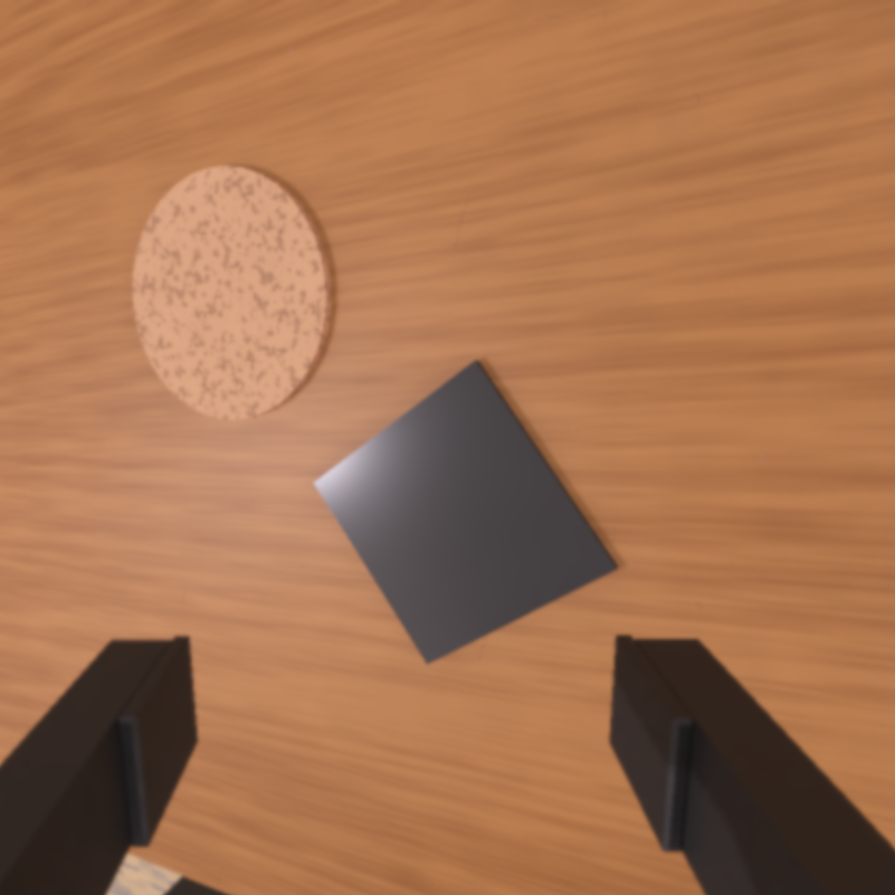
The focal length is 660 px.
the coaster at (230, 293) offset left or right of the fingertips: 69 millimeters to the left
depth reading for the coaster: 270 millimeters
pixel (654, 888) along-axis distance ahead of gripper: 111 millimeters
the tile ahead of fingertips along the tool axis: 141 millimeters
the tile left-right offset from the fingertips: 23 millimeters to the right
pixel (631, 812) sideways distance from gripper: 82 millimeters to the right
